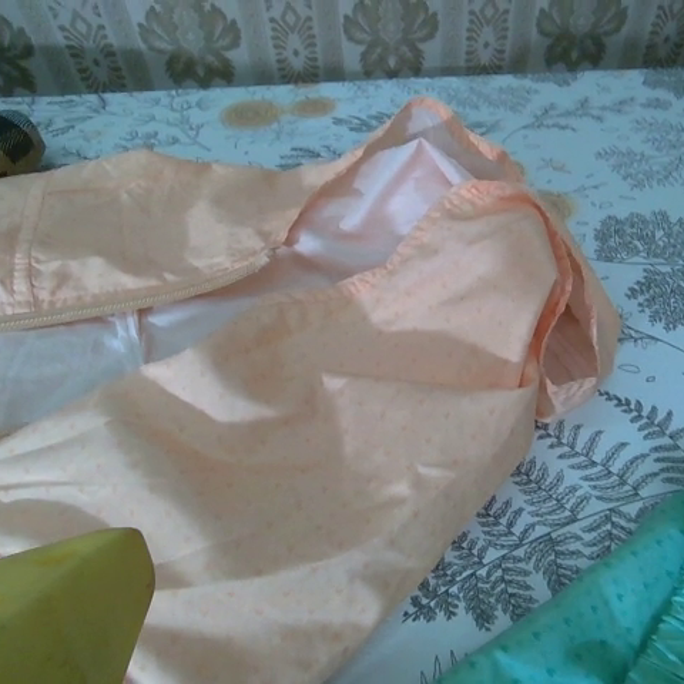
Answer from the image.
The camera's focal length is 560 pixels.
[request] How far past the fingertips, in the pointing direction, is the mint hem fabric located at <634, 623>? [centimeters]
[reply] 4.0 centimetres more.
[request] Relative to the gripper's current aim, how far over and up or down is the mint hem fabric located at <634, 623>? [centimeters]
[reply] Translate 6.1 centimetres to the right and 7.0 centimetres down.
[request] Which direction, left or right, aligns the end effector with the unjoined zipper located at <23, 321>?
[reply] Should be left.
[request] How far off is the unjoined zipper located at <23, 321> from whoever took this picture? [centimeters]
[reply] 20.8 centimetres.
